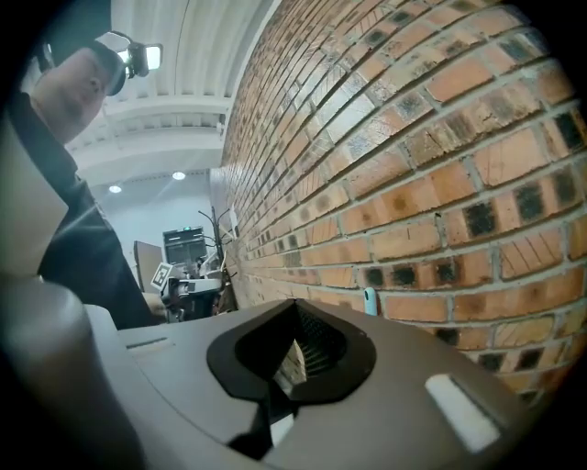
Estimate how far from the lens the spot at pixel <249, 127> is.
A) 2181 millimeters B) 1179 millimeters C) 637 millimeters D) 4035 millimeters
C)
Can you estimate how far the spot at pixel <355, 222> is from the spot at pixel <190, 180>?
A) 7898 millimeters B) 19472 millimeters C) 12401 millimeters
A)
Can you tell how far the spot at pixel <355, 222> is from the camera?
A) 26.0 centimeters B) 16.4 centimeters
A)
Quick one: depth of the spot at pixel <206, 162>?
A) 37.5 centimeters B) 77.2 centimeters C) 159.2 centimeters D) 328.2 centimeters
C)
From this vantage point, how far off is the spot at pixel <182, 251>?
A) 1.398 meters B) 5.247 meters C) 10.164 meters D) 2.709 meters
B)
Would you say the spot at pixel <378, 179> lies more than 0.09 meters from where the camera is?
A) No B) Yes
B)
